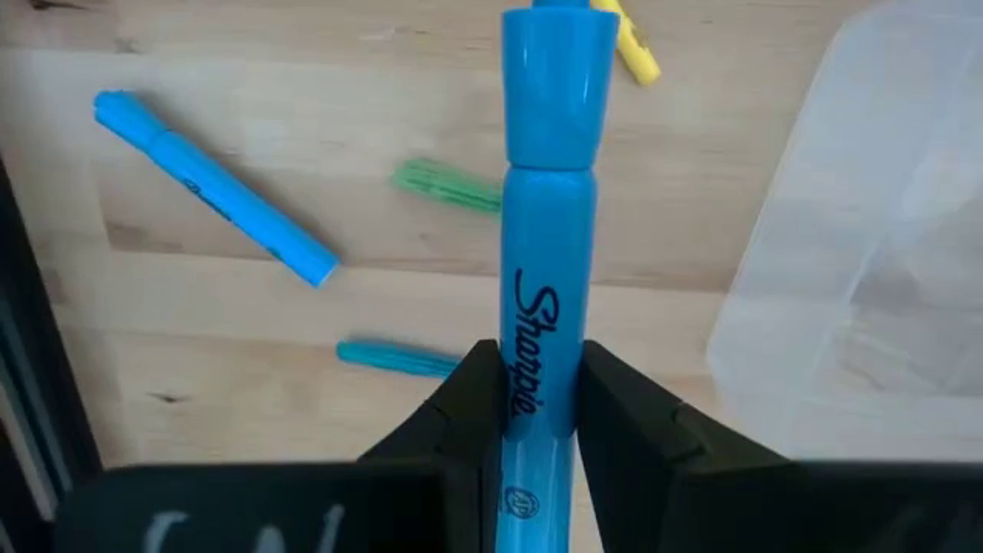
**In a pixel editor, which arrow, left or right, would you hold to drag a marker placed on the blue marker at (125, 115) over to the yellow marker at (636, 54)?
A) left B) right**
B

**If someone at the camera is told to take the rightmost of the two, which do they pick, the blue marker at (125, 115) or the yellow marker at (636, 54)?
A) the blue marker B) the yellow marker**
B

